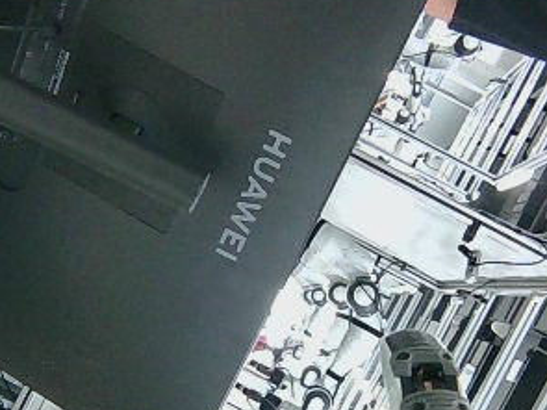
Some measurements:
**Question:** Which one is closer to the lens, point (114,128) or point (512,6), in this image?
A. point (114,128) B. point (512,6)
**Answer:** A

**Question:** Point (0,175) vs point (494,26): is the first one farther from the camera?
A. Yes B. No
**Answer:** B

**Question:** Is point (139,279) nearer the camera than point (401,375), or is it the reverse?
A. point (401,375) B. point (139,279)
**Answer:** A

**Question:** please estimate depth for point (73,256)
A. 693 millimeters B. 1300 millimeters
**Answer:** A

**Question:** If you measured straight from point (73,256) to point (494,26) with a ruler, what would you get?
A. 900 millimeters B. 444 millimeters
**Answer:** A

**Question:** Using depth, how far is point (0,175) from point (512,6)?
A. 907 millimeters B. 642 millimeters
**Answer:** A

